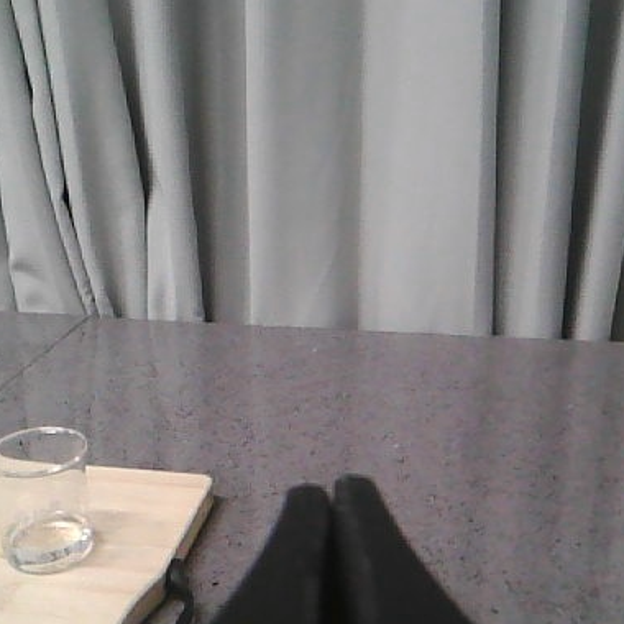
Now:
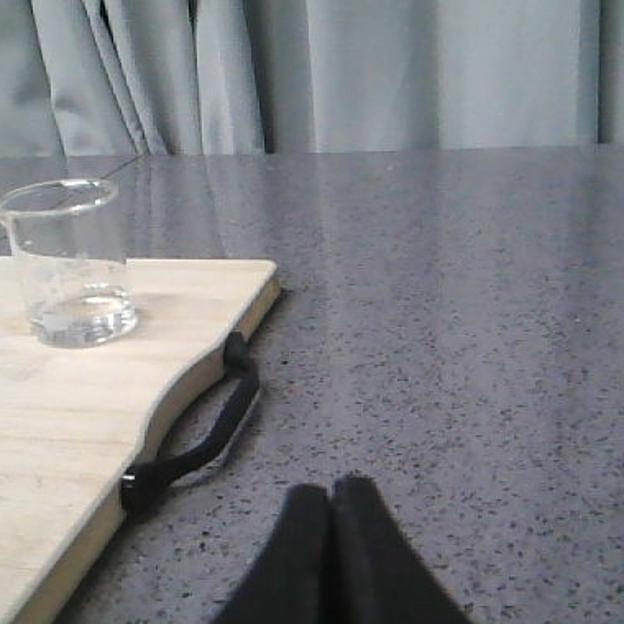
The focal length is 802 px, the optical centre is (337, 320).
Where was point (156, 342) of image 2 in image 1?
[110, 570]
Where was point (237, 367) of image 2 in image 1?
[176, 590]
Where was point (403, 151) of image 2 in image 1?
[327, 330]
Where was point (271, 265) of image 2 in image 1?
[207, 479]
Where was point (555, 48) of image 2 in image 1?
[457, 254]
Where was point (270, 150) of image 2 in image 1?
[208, 318]
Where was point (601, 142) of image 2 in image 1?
[495, 333]
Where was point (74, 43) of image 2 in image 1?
[36, 219]
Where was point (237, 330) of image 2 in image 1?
[177, 556]
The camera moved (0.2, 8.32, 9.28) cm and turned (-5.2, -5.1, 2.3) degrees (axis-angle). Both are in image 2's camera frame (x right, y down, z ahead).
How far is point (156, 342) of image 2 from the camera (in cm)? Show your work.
In image 1: (110, 570)
Lens distortion: small
Corrected for the turn = (110, 570) rotated by (5.2, 5.1, -2.3) degrees = (198, 495)
Disparity in y = 495 - 342 = 153 px
Pixels from centre = 495 - 320 = 175 px
Depth = (focal length * move down - pixels from centre * move ahead) / disparity = (802 * 8.32 - 175 * 9.28) / 153 = (6672.64 - 1624) / 153 = 5048.64 / 153 = 33.0 cm
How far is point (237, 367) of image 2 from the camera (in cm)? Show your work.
In image 1: (176, 590)
Lens distortion: small
Corrected for the turn = (176, 590) rotated by (5.2, 5.1, -2.3) degrees = (261, 513)
Disparity in y = 513 - 367 = 146 px
Pixels from centre = 513 - 320 = 193 px
Depth = (focal length * move down - pixels from centre * move ahead) / disparity = (802 * 8.32 - 193 * 9.28) / 146 = (6672.64 - 1791.04) / 146 = 4881.6 / 146 = 33.4 cm
